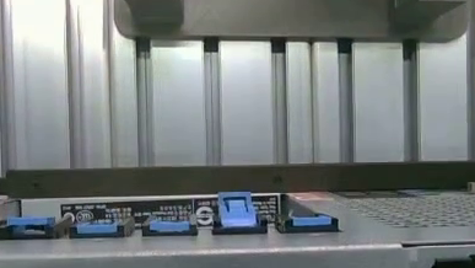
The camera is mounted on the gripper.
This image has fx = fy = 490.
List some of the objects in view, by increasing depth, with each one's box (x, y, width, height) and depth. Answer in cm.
blue latch: [75, 221, 44, 14]; 13.5 cm
blue latch: [149, 220, 42, 14]; 13.7 cm
blue latch: [6, 216, 49, 11]; 13.9 cm
blue latch: [291, 215, 42, 12]; 13.9 cm
blue latch: [217, 192, 41, 35]; 15.1 cm

